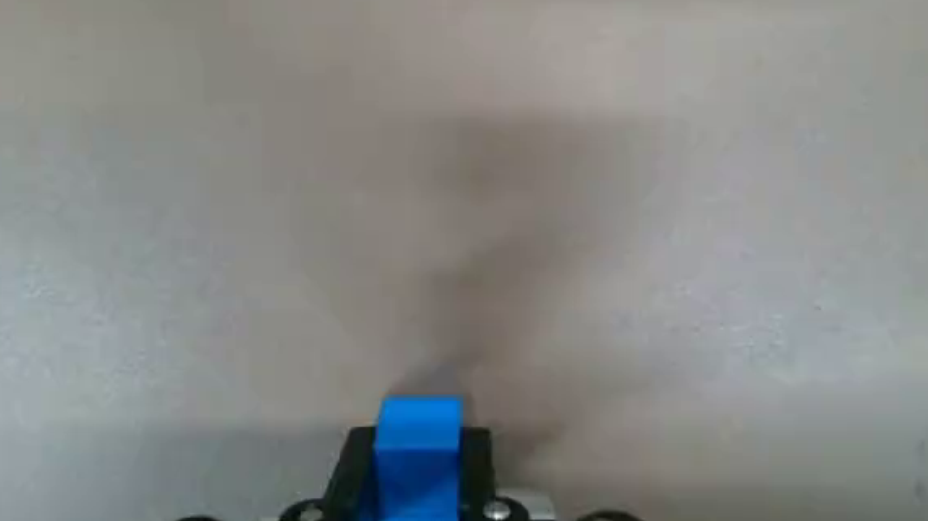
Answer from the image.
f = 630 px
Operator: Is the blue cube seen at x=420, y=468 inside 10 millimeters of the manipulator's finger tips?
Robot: No.
